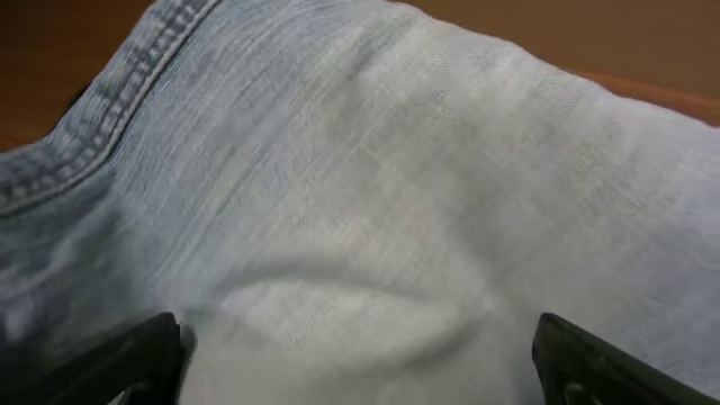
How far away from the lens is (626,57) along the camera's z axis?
0.762ft

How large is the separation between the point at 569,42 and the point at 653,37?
45 mm

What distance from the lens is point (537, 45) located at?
244 mm

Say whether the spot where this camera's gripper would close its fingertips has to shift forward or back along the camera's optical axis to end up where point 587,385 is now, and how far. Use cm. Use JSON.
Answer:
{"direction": "back", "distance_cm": 2.0}

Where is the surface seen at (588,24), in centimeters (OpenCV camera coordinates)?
(14.1, -11.1, 22.3)

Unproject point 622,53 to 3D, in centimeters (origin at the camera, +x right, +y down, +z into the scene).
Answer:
(16.7, -9.6, 23.1)

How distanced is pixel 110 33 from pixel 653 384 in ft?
1.125

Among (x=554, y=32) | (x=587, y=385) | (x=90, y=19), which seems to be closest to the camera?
(x=587, y=385)

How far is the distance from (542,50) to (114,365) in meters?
0.280

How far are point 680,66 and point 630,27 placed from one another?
4.4cm

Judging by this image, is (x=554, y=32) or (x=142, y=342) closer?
(x=142, y=342)

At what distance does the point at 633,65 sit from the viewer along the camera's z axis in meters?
0.235

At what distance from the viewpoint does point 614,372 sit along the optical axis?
67mm

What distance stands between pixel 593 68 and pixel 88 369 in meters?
0.299

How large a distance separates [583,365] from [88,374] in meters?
0.098

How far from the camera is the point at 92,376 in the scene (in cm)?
6.9

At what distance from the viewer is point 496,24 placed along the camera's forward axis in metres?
0.243

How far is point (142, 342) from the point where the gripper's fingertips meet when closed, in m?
0.050

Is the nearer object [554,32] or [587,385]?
[587,385]

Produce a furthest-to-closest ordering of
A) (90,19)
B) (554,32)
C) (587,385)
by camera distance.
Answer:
1. (90,19)
2. (554,32)
3. (587,385)

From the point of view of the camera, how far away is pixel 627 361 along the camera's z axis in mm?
66

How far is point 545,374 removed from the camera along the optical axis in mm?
90

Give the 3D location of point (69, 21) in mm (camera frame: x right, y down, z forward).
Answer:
(-216, -134, 267)

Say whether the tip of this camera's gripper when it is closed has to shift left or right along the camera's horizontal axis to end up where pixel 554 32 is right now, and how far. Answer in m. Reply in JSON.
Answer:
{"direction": "right", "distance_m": 0.126}

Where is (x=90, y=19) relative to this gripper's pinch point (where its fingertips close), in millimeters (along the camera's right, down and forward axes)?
(-201, -171, 174)

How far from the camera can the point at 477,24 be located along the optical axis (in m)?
0.247
